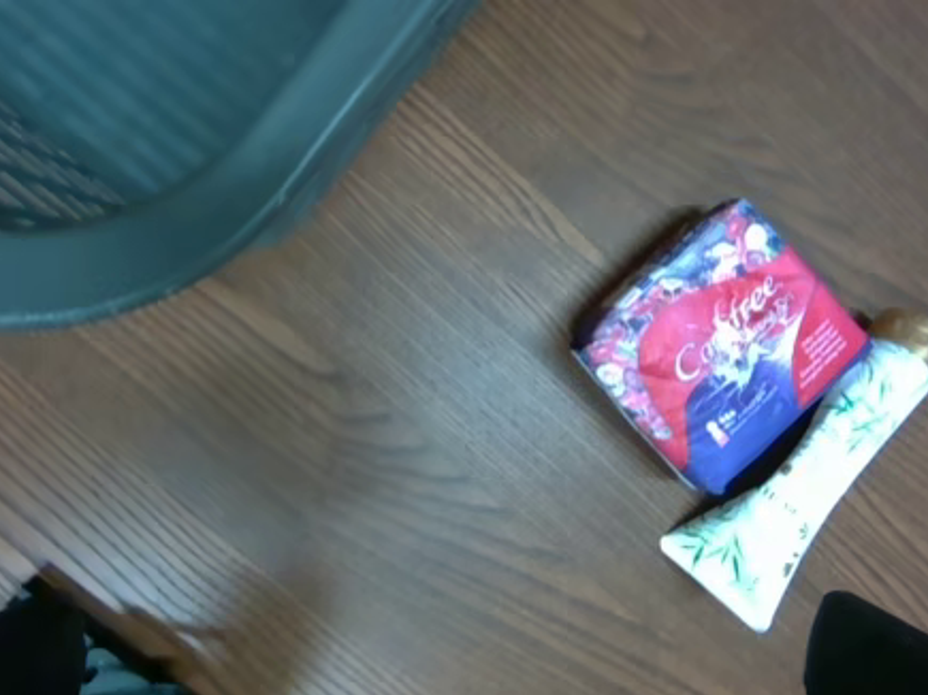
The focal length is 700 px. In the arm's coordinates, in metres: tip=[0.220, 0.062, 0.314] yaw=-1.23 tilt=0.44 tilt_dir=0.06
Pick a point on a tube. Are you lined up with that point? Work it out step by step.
Tube: pixel (741, 546)
Where the gripper would land: (361, 424)
Error right in the picture ≈ 0.219 m
Error up in the picture ≈ -0.068 m
Picture right, in the arm's axes = (cos(yaw), sin(yaw)) = (cos(-1.23), sin(-1.23)) = (0.334, -0.942)
Picture up, in the arm's axes = (-sin(yaw), cos(yaw)) = (0.942, 0.334)
Move = error right * picture right + error up * picture up = 0.219 * (0.334, -0.942) + (-0.068) * (0.942, 0.334) = (0.009, -0.229) m
Goal = tip + move = (0.220, 0.062) + (0.009, -0.229) = (0.229, -0.167) m
Distance to move = sqrt(0.009^2 + (-0.229)^2) = 0.229 m
Lined up (within 0.02 m)? 0.229 >= 0.02, so no
